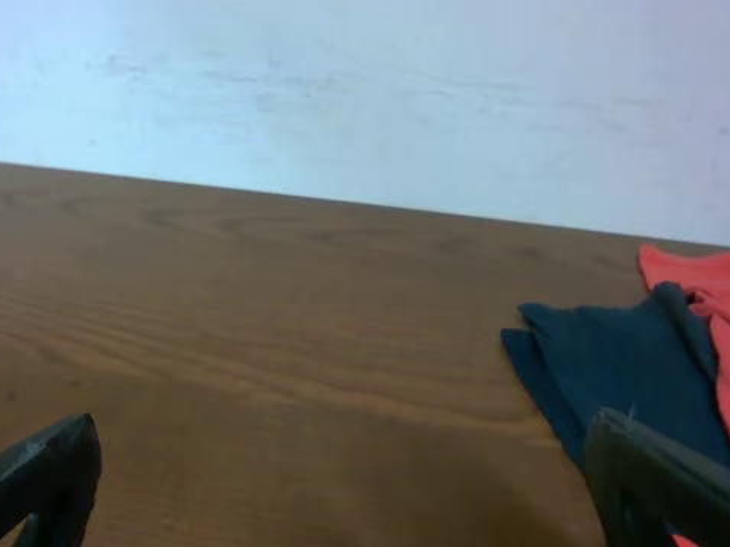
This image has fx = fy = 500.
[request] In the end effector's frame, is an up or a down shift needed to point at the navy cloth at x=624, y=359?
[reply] down
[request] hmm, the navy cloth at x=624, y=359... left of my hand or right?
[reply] right
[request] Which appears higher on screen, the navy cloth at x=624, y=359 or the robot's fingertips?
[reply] the navy cloth at x=624, y=359
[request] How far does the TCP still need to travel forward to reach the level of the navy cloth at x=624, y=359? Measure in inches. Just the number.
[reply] 8.7
